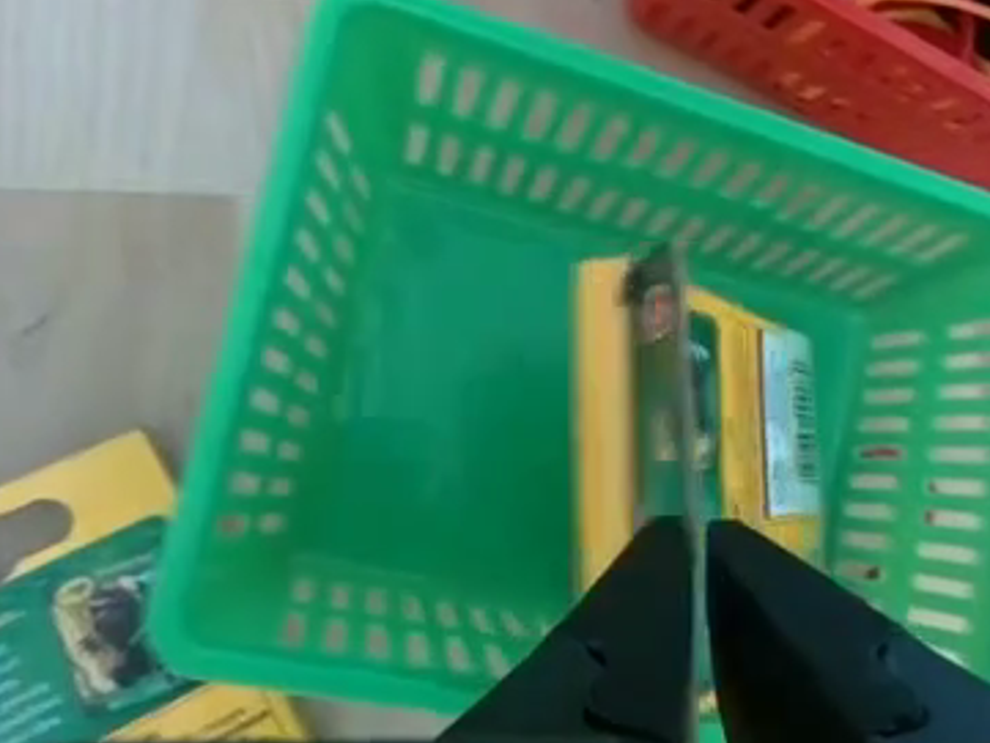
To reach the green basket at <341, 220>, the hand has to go left.
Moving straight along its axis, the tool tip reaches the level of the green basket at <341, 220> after 75 mm.
